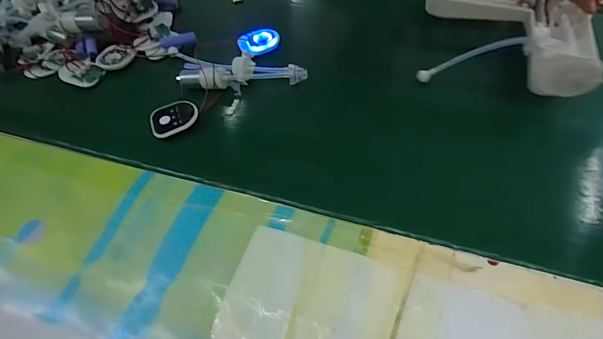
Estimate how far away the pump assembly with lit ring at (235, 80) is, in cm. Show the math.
Endpoints: (151, 133), (306, 69)
Physical size ≈ 21.2 cm
Size in the image = √((306 − 151)² + (133 − 69)²) = 168 px
Focal length ≈ 370 px
Depth = focal length × physical size ÷ size in the image = 370 × 21.2 ÷ 168 = 46.7 cm
